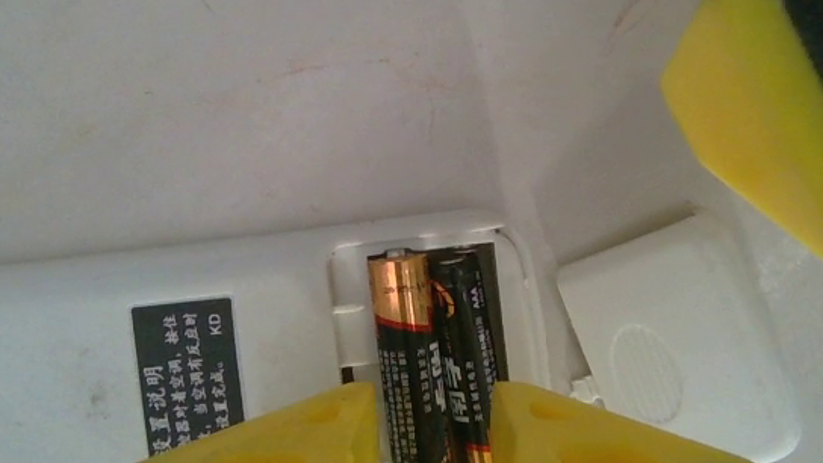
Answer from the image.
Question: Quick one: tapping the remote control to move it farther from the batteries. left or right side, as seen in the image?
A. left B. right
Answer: B

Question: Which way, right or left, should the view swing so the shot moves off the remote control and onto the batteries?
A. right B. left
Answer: A

